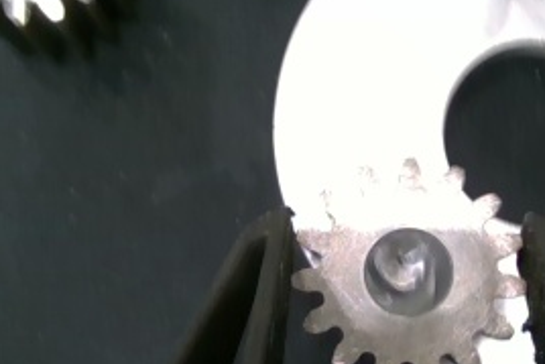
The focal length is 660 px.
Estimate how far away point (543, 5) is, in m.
0.17
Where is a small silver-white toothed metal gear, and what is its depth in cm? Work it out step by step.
Pixel: (405, 255)
Opposite edges: (323, 301), (519, 246)
Size in the image = √((519 − 323)² + (301 − 246)²) = 204 px
Physical size ≈ 3.5 cm
Depth = focal length × physical size ÷ size in the image = 660 × 3.5 ÷ 204 = 11.3 cm
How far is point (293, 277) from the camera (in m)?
0.11
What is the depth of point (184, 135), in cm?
17.2
